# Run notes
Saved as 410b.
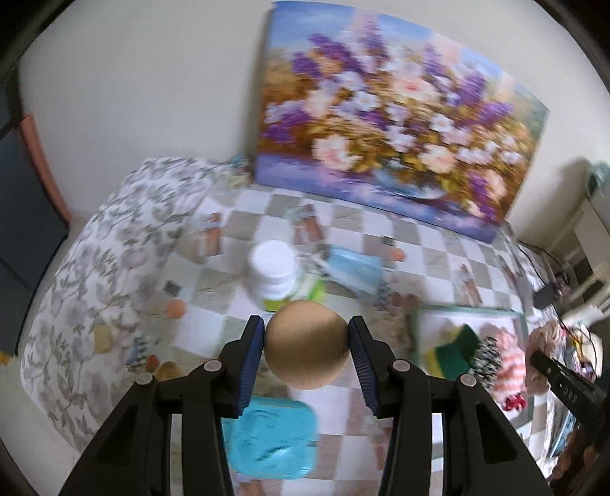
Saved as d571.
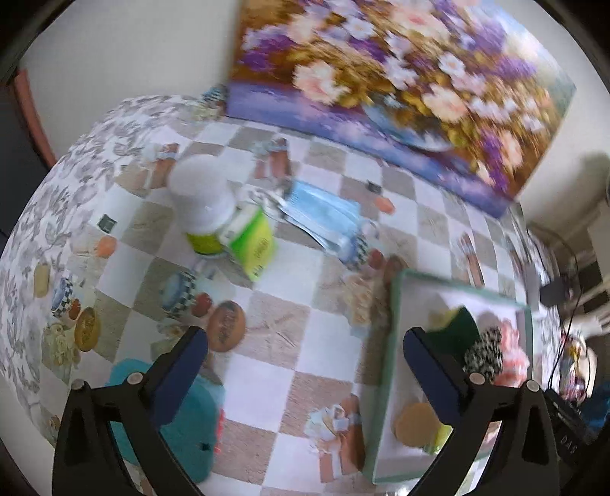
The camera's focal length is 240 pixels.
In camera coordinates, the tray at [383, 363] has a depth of 22.4 cm.
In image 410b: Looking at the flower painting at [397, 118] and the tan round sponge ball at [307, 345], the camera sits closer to the tan round sponge ball.
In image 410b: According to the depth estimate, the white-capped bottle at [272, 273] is 24.2 cm from the camera.
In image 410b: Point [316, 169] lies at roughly 43.7 cm from the camera.
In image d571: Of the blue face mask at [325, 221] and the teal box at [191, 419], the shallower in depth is the teal box.
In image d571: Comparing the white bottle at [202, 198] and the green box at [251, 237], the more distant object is the green box.
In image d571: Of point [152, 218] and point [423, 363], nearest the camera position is point [423, 363].
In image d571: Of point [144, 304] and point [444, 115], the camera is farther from point [444, 115].
